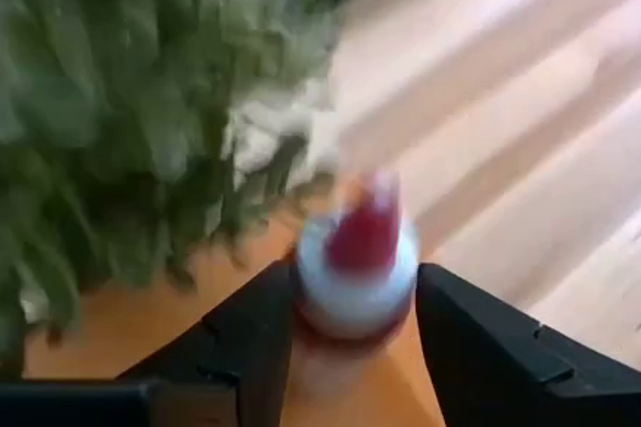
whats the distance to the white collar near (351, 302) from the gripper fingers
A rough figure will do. 0.01 m
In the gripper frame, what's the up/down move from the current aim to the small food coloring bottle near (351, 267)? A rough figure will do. Up: 0.01 m
